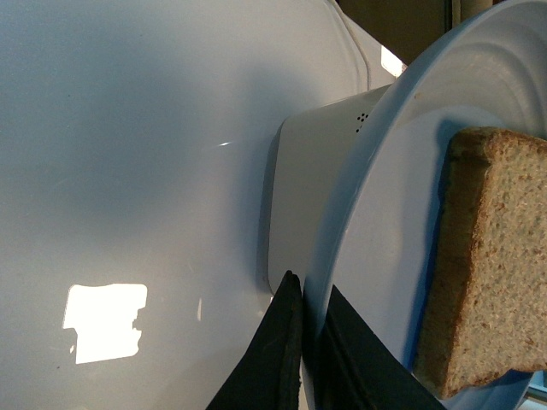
I'd like to know which is nearer the camera: the surface at (284, 289) or the surface at (404, 379). the surface at (404, 379)
What's the distance from my viewpoint to the surface at (49, 16)? No need to be exact. 29 cm
Let me know the depth of the surface at (331, 315). No need to be exact. 8 cm
quick q: the surface at (233, 54) under 27 cm from the cam? Return a boolean. false
Calculate the distance from the surface at (450, 318) to the surface at (284, 289). No need to be exact. 10 cm
Determine whether the surface at (450, 318) is positioned at a distance of less than 6.8 cm from the camera. Return a boolean. false
